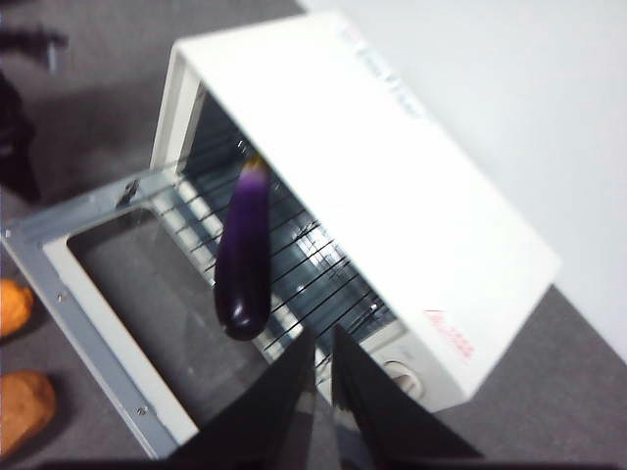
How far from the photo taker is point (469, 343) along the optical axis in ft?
1.088

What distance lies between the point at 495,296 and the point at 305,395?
12.32 inches

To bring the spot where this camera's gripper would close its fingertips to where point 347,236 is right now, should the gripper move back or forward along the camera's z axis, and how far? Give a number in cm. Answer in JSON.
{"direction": "forward", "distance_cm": 21.0}

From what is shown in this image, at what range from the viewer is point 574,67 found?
571 millimetres

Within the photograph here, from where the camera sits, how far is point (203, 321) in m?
0.468

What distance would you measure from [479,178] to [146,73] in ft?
1.495

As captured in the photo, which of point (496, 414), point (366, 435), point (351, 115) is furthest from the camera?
point (496, 414)

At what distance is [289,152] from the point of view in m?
0.352

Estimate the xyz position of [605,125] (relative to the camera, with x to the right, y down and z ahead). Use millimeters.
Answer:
(369, -140, 575)

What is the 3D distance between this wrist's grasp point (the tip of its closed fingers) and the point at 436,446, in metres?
0.059

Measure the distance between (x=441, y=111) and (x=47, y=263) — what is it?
59.5 centimetres

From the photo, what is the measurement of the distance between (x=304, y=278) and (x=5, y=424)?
0.906ft

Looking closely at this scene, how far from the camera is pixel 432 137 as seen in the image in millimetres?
444

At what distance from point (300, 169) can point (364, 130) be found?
0.092 meters

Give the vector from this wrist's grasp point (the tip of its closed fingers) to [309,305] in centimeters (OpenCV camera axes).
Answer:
(-1.4, 4.5, 33.7)

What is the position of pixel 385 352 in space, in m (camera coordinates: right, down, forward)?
(0.051, 0.096, 0.354)

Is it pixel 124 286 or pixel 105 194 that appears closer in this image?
pixel 124 286

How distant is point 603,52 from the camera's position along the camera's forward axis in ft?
1.779

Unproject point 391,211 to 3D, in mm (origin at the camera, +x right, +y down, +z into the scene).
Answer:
(58, -19, 367)

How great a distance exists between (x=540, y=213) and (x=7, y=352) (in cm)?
69.6

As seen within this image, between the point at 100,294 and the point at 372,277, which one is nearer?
the point at 372,277

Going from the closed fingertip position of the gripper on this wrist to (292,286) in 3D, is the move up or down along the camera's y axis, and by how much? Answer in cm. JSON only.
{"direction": "down", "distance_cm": 2.6}

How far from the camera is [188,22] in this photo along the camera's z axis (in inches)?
26.96

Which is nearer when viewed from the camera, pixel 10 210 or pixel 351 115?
pixel 351 115

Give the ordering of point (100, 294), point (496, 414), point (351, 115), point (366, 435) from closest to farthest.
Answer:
point (366, 435) < point (351, 115) < point (100, 294) < point (496, 414)

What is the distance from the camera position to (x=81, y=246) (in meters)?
0.456

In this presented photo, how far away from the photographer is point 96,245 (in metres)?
0.463
